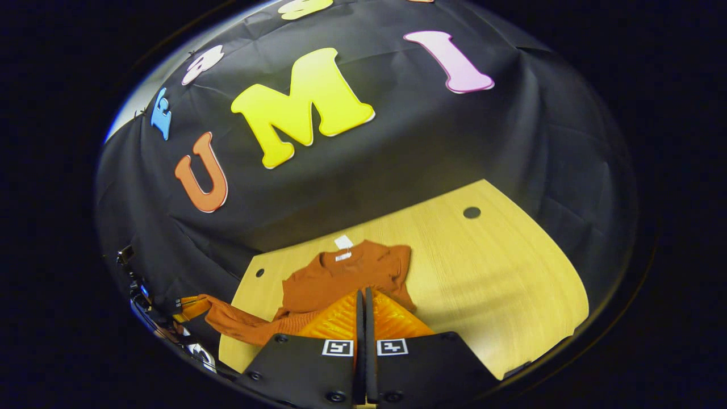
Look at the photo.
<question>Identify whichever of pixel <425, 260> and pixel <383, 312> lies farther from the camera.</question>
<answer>pixel <425, 260></answer>
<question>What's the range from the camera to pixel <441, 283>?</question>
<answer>roughly 361 mm</answer>
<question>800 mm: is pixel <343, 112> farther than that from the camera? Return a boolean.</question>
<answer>false</answer>
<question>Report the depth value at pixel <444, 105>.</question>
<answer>roughly 393 mm</answer>
